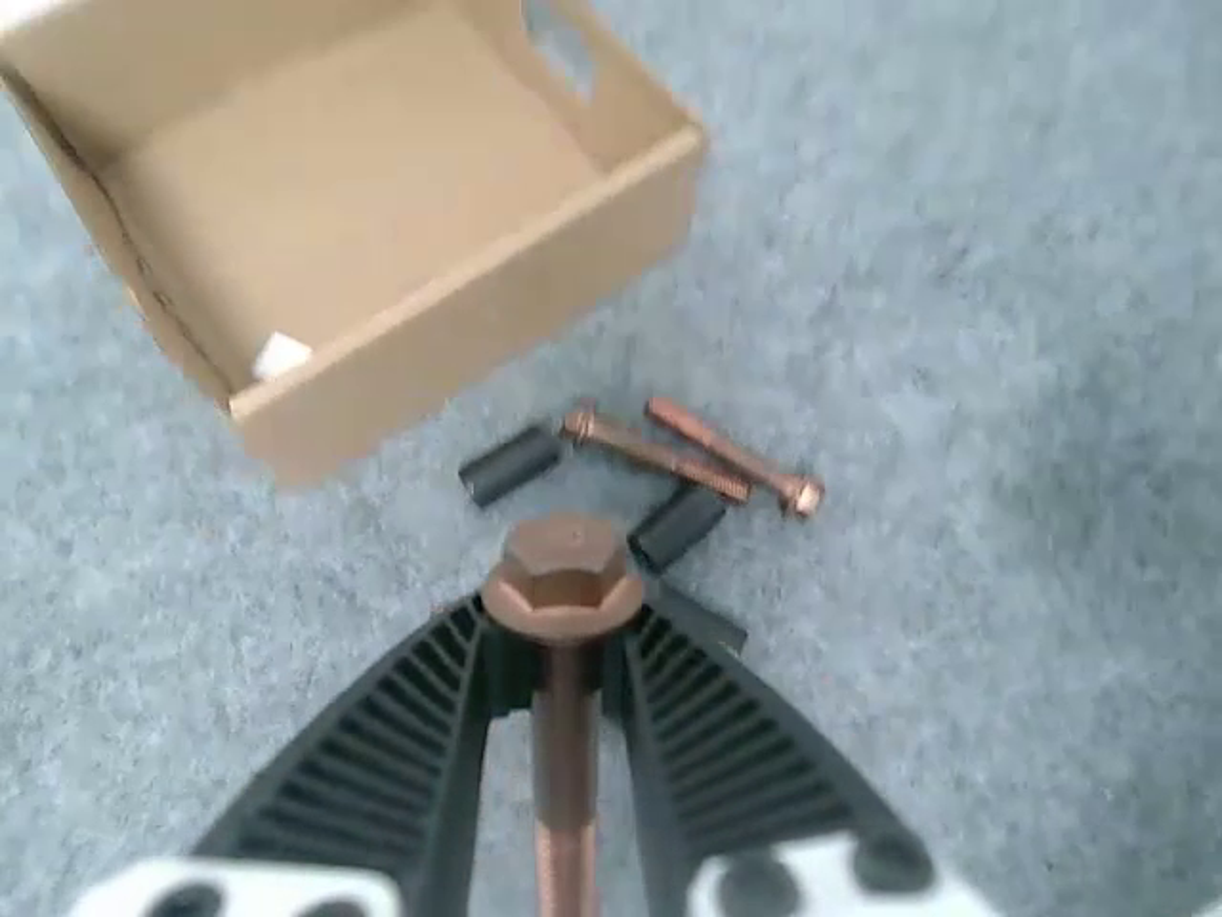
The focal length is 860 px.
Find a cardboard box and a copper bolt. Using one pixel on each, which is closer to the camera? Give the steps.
Cardboard box: at (379, 182), depth ≈ 37.3 cm
Copper bolt: at (799, 491), depth ≈ 31.5 cm
Depths: 31.5 < 37.3
Closer to the camera: copper bolt
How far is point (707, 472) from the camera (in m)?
0.323
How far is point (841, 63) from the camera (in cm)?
41.5
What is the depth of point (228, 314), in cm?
34.5
